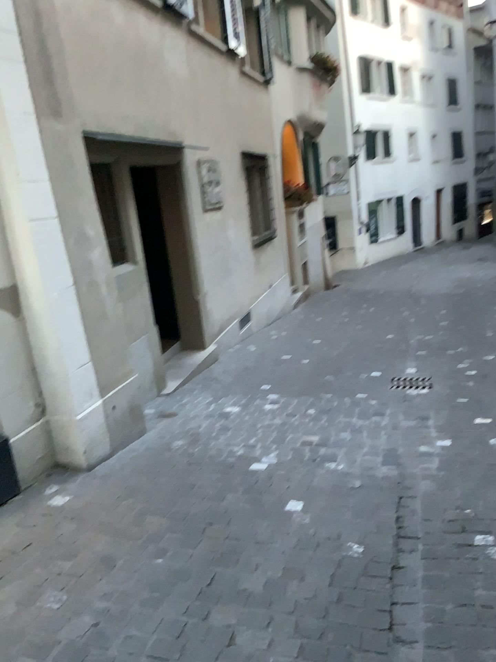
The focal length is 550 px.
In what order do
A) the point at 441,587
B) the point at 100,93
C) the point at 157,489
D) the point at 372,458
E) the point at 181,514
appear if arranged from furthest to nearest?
the point at 100,93, the point at 372,458, the point at 157,489, the point at 181,514, the point at 441,587

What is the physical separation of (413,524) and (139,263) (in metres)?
3.33

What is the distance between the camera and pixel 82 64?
4215 mm

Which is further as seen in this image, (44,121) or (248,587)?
(44,121)

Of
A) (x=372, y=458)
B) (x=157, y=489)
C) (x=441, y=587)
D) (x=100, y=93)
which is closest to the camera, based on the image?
(x=441, y=587)

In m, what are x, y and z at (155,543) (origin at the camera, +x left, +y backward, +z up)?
(0.41, -2.44, -0.98)

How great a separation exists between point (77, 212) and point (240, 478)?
6.07 feet

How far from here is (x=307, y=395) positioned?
477cm

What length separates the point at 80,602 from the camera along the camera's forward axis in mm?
2045

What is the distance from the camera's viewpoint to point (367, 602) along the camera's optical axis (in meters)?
2.00

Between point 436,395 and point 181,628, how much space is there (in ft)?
10.5

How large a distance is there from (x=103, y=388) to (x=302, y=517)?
154 centimetres

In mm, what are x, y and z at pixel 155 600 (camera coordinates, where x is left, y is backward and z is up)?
(343, -2047, -1030)

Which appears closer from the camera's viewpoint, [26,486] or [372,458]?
[26,486]

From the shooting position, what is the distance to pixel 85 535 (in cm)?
253

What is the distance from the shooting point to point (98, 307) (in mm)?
3465

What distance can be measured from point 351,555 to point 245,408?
225 cm

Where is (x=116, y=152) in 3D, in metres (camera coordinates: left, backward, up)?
(1.12, -4.70, 1.47)

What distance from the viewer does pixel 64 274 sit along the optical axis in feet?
10.4

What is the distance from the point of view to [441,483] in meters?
2.88

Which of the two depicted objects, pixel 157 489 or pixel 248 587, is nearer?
pixel 248 587

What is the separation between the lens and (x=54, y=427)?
3285 millimetres

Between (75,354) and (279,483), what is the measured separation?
1397 millimetres
